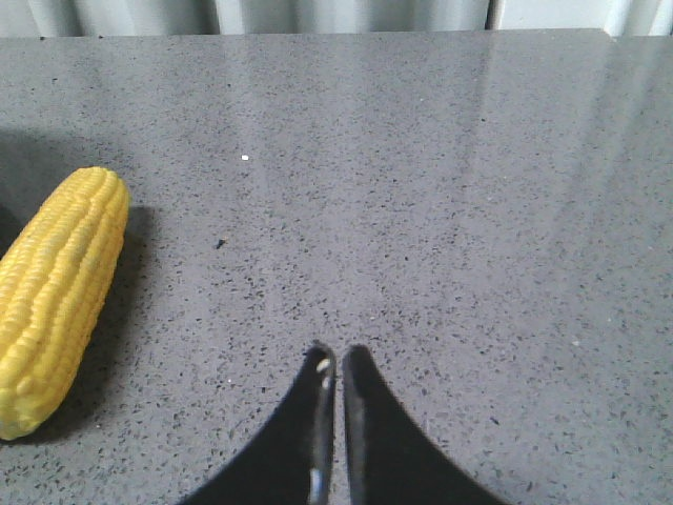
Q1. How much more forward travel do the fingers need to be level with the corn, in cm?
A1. I'd say 12.2 centimetres.

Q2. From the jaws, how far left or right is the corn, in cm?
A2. Roughly 12.9 centimetres to the left for the corn.

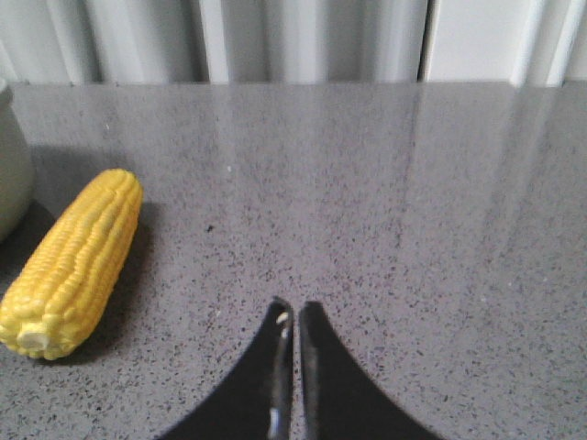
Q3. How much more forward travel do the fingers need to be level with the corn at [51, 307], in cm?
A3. I'd say 10.3 centimetres.

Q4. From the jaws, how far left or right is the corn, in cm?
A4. Roughly 12.5 centimetres to the left for the corn.

